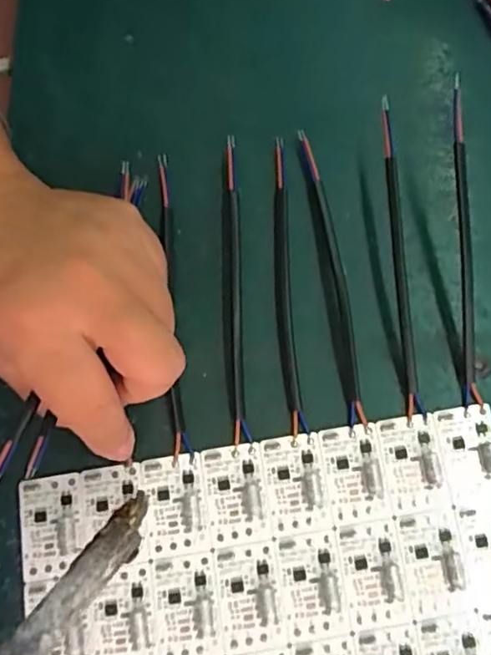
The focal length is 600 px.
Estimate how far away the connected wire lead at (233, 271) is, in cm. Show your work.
Opposite edges: (227, 140), (239, 445)
Actual size ≈ 13.8 cm
Size in the image = sqrt((239 - 227)^2 + (445 - 140)^2) = 305 px
Distance = focal length * actual size / size in the image = 600 * 13.8 / 305 = 27.1 cm
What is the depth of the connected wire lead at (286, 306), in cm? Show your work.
Opposite edges: (276, 139), (299, 435)
Actual size ≈ 13.6 cm
Size in the image = sqrt((299 - 276)^2 + (435 - 139)^2) = 297 px
Distance = focal length * actual size / size in the image = 600 * 13.6 / 297 = 27.5 cm
